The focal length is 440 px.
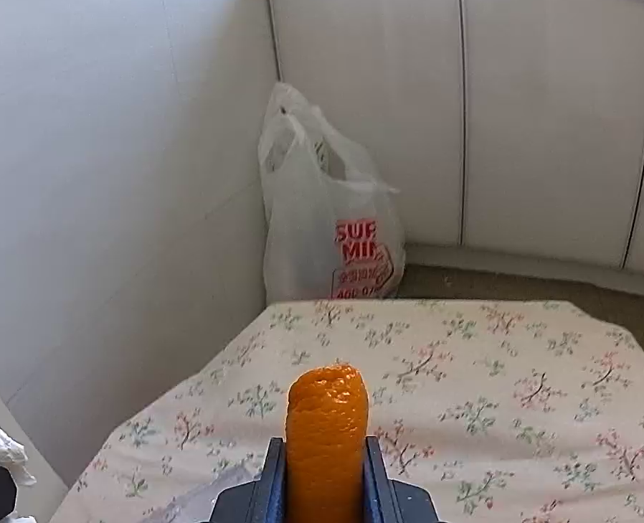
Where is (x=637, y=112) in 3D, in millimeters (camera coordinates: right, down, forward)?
(632, -340, 701)

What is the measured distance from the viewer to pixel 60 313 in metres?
0.463

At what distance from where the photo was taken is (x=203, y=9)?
0.665m

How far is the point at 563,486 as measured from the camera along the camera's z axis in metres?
0.276

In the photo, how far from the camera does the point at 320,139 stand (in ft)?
2.796

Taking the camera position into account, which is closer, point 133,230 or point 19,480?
point 19,480

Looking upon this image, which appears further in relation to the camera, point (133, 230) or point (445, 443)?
point (133, 230)

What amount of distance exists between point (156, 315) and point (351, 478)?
0.601m

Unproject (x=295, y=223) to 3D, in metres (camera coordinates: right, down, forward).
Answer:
(-0.050, -0.073, 0.847)

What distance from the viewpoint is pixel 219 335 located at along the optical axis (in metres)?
0.795

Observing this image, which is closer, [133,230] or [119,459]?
[119,459]

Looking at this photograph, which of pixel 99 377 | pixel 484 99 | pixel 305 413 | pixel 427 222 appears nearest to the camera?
pixel 305 413

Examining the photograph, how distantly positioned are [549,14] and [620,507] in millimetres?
834

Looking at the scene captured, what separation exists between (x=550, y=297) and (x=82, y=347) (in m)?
0.939

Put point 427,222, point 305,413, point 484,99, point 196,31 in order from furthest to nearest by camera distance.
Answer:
point 427,222, point 484,99, point 196,31, point 305,413

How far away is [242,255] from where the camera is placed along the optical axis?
0.860 metres

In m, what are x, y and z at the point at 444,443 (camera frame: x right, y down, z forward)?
(0.103, 0.148, 0.336)

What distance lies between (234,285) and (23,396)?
0.481 m

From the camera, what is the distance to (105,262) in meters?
0.535

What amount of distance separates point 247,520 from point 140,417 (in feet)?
1.277

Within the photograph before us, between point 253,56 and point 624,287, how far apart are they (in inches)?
38.78

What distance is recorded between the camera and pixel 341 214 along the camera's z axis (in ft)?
2.738

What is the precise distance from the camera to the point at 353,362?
439 millimetres
